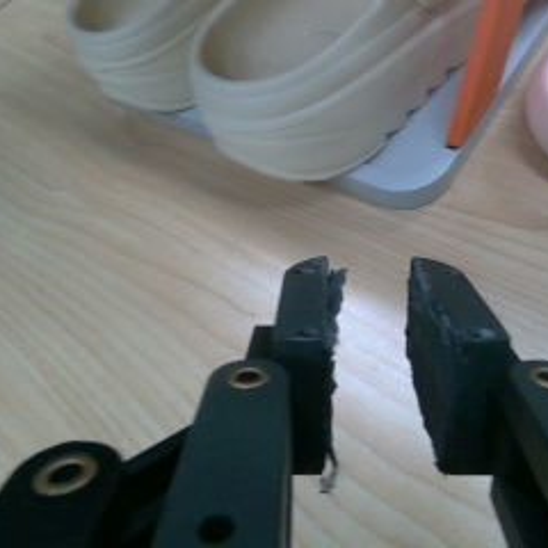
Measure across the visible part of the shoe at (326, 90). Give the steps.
Real size: about 10.1 cm
Opposite edges: (195, 90), (428, 90)
Apparent size = 428 - 195 = 233 px
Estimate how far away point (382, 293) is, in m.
0.202
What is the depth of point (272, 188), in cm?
24.5
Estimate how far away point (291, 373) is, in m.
0.076
